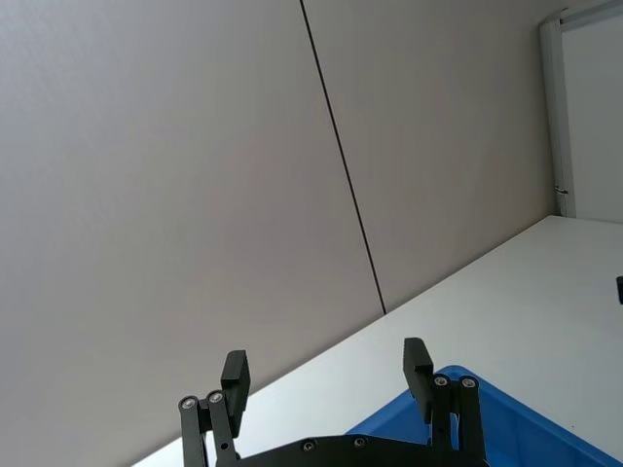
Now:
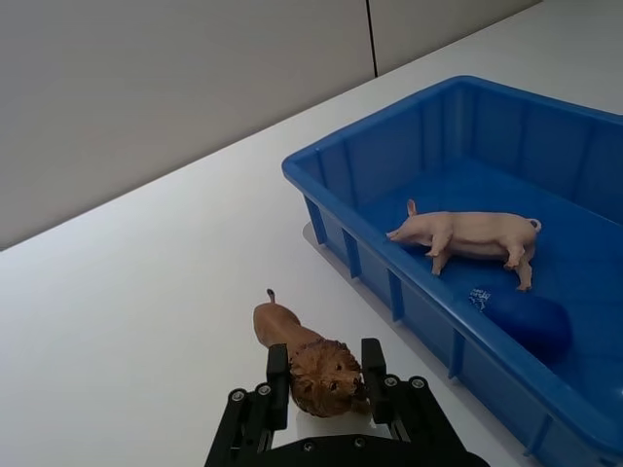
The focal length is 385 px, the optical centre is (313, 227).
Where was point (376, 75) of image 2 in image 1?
[384, 312]
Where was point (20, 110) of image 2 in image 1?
[79, 393]
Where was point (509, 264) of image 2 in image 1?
out of view
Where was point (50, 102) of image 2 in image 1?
[103, 382]
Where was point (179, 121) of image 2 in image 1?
[210, 379]
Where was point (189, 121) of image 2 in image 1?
[219, 378]
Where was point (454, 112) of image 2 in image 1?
hidden
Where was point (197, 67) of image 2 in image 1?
[228, 334]
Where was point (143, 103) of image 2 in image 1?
[181, 370]
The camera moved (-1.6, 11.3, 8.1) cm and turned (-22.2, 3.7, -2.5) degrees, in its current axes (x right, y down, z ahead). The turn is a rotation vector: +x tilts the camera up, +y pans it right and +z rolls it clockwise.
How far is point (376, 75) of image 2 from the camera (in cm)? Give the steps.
In image 1: (384, 312)
Lens distortion: small
Without the rotation = (384, 312) rotated by (22.2, -3.7, 2.5) degrees = (357, 163)
Disparity in y = 163 − 75 = 88 px
Pixels from centre = 163 − 227 = -64 px
Depth = (focal length × move down − pixels from centre × move ahead) / disparity = (385 × 11.3 − (-64) × 8.1) / 88 = (4350.5 − (-518.4)) / 88 = 4868.9 / 88 = 55.3 cm
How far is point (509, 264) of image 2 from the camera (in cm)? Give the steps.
In image 1: out of view, so can't triangulate
Estimated depth ≈ 21.8 cm
